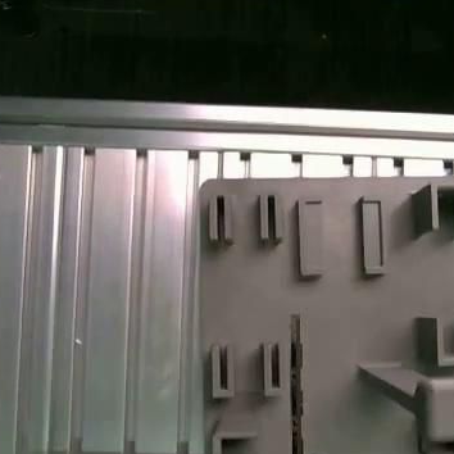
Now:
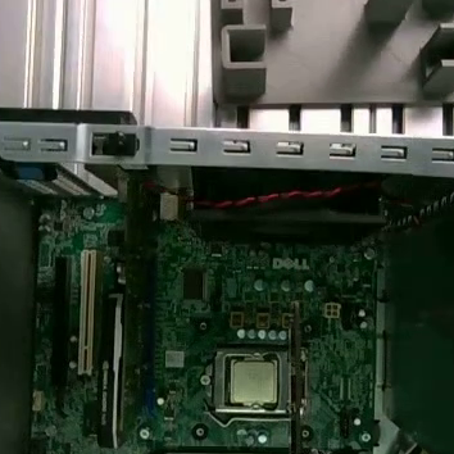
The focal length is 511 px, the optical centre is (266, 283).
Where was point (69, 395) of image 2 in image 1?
out of view
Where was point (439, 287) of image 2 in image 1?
out of view
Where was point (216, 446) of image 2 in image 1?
out of view
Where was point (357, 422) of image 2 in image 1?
out of view
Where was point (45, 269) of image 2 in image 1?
out of view
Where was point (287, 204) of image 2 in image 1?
out of view
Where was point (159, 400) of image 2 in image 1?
out of view
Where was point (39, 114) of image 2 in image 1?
out of view
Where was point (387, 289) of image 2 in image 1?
out of view
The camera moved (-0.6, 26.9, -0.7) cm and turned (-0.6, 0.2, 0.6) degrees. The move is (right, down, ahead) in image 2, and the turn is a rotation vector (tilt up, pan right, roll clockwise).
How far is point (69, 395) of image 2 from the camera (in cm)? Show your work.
In image 1: out of view, so can't triangulate
Depth ≈ 35.7 cm
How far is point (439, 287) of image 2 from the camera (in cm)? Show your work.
In image 1: out of view, so can't triangulate
Depth ≈ 27.0 cm
